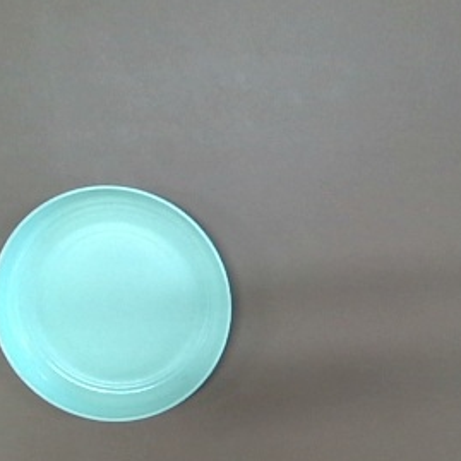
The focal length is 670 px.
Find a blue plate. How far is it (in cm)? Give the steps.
Pixel: (112, 300)
Edge pixels: (111, 187), (111, 420)
Span in pixels = 420 - 187 = 233 px
Physical span ≈ 19.7 cm
Depth = focal length × physical span / span in pixels = 670 × 19.7 / 233 = 56.6 cm
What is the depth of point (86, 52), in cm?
53.5
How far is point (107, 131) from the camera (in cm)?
54.6
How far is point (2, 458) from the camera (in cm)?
59.6
